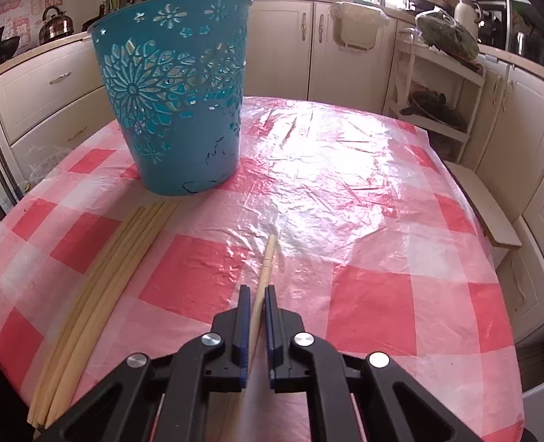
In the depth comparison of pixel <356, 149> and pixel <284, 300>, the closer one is pixel <284, 300>.
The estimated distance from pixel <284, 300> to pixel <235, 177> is 13 cm.
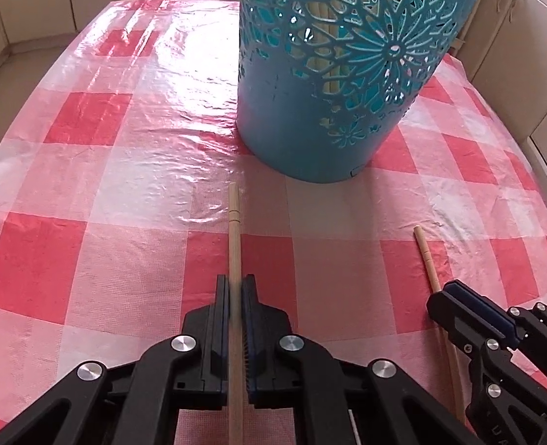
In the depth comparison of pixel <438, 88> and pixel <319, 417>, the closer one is pixel <319, 417>.
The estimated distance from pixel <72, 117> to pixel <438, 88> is 38 cm.
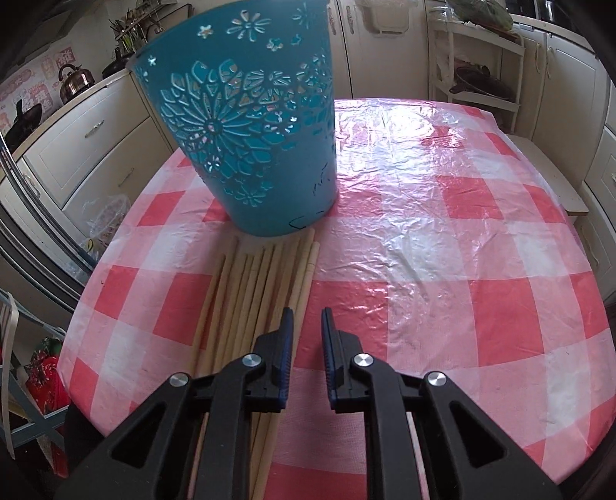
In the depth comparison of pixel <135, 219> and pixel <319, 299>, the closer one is pixel <319, 299>.
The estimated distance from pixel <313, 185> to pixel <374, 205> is 6 cm.
